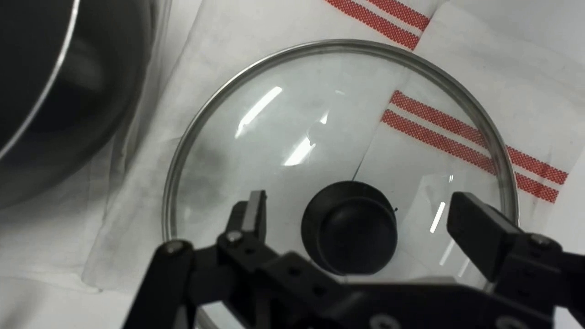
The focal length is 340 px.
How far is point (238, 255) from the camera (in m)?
0.104
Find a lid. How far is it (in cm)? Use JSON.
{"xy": [297, 134], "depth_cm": 24.6}
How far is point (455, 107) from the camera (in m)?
0.248
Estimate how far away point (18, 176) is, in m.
0.158
